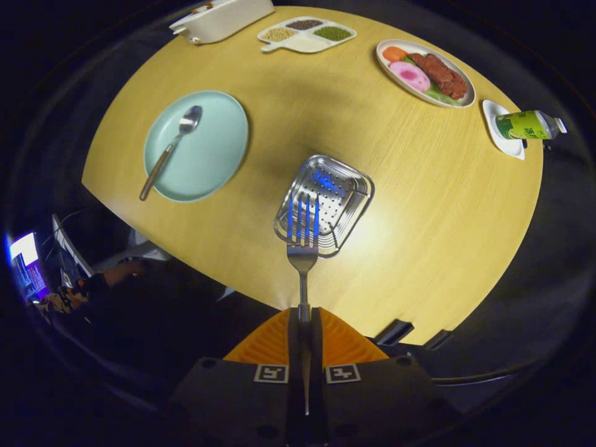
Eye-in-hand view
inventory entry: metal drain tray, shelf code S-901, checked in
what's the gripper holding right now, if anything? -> it's holding a metal fork with the tines pointing away from it.
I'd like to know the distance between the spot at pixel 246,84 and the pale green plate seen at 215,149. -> about 144 mm
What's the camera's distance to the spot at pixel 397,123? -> about 249 mm
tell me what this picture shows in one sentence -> a robot gripper's view of a light wooden table with dishes, food, a metal tray and a bottle lying on it.
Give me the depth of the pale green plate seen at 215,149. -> about 283 mm
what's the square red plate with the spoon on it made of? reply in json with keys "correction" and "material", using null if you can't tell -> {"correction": "the plate with the spoon on it is round and pale blue-green, not square and red", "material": null}
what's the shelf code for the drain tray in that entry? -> S-901
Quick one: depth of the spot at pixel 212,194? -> about 305 mm
